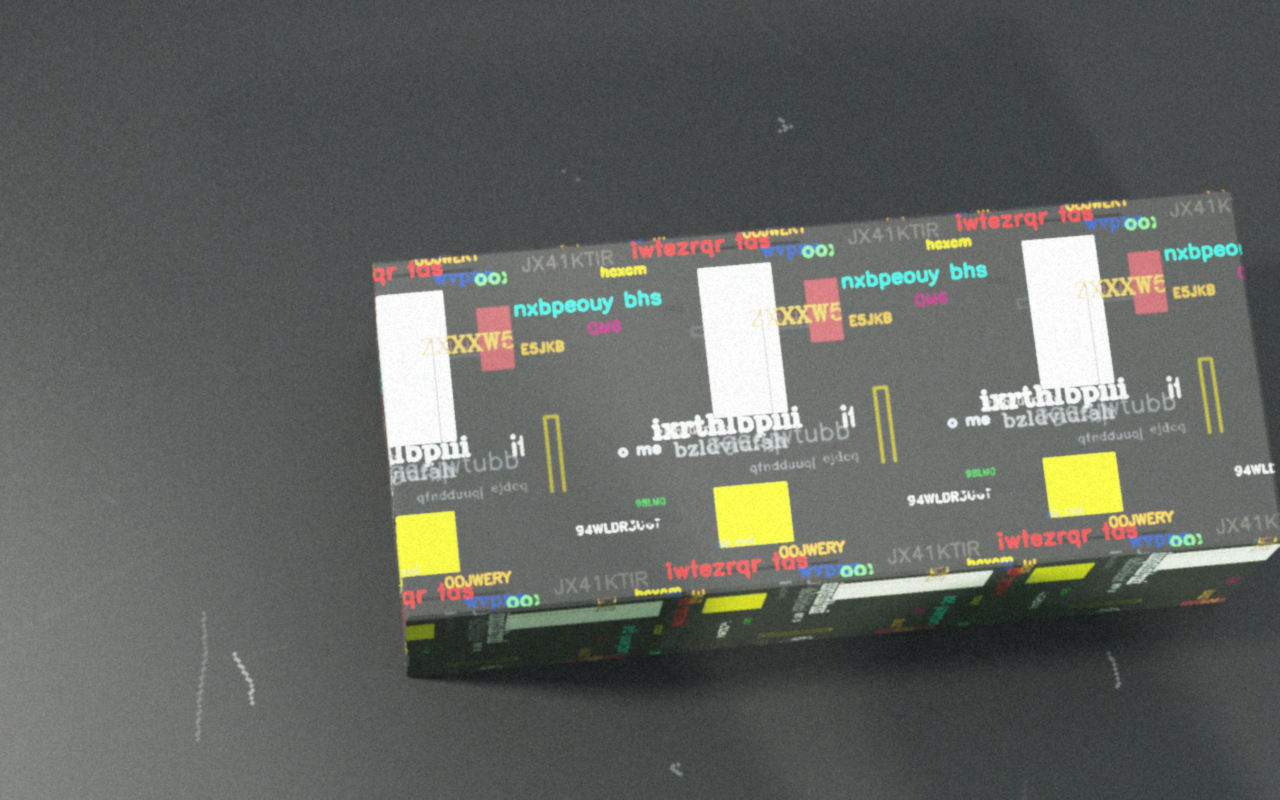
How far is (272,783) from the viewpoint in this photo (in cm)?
83.7

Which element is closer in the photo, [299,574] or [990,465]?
[990,465]

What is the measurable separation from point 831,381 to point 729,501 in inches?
1.33

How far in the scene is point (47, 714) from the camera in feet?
2.750

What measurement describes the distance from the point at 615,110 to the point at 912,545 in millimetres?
146

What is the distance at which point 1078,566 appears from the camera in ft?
2.629

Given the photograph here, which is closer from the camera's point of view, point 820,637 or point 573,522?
point 573,522

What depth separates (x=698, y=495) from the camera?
0.792 metres

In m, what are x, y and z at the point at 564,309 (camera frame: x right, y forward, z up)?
(-0.016, 0.800, 0.019)

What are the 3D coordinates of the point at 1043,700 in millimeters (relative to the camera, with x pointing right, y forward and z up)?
(90, 851, -67)

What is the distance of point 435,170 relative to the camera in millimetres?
875

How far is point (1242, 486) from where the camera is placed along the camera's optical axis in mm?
799

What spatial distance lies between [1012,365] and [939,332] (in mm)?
17

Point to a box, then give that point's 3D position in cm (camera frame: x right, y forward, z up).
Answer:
[821, 431], at (3.8, 79.7, -0.7)

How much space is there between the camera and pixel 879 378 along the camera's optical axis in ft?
2.626

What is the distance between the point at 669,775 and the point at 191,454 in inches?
5.07

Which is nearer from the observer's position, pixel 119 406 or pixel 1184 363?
pixel 1184 363

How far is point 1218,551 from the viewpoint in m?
0.801
